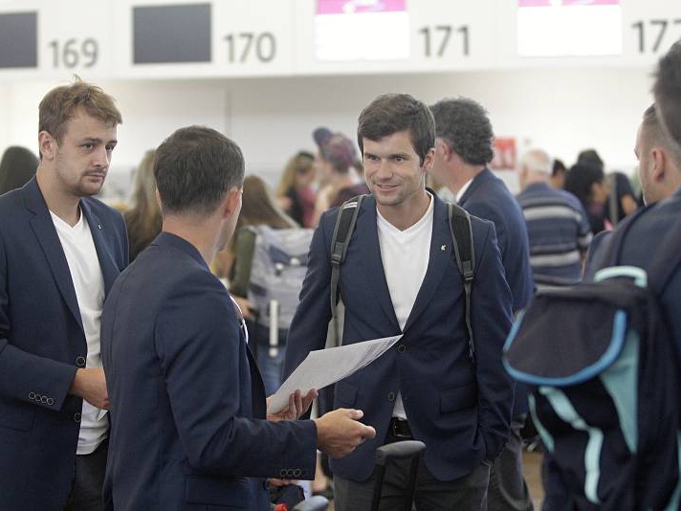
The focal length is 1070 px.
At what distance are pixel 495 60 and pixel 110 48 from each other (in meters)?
2.65

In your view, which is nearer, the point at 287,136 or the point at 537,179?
the point at 537,179

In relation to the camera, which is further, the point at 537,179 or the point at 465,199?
the point at 537,179

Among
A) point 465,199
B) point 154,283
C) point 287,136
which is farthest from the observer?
point 287,136

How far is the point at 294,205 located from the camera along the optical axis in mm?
7429

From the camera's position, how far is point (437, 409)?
2.91m

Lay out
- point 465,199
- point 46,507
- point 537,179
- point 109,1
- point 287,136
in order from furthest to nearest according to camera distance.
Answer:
1. point 287,136
2. point 109,1
3. point 537,179
4. point 465,199
5. point 46,507

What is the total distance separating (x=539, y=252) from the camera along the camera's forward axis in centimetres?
564

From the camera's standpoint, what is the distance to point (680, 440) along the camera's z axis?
1634 millimetres

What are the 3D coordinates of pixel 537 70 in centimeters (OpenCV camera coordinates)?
(153, -144, 833)

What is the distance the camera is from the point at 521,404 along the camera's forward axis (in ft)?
12.2

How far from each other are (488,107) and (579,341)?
6.95 meters

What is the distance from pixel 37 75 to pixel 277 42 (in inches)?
68.9

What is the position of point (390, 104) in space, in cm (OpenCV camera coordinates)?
(14, -42, 302)

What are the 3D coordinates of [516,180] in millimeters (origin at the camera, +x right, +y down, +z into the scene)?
(1356, -577, 8238)

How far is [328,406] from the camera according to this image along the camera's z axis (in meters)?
3.22

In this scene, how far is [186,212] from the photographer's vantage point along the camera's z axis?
7.17ft

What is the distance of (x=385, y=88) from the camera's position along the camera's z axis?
8.45m

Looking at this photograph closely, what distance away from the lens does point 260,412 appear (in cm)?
225

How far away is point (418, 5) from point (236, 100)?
7.71 feet

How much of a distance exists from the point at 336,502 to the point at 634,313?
64.4 inches

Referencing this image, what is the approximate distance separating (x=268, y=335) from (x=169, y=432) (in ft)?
9.50

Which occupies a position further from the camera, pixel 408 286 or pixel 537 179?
pixel 537 179
